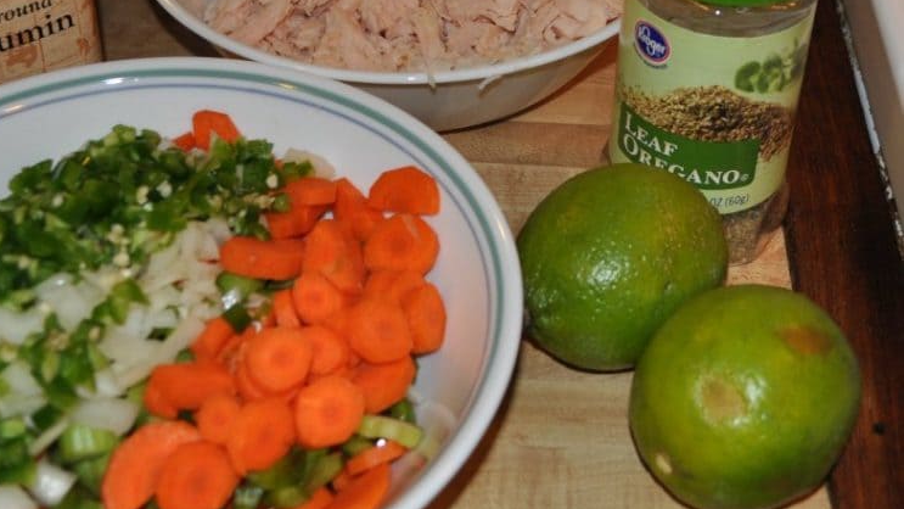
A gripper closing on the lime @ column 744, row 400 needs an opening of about 69 mm.
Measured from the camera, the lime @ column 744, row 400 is 651 mm away.
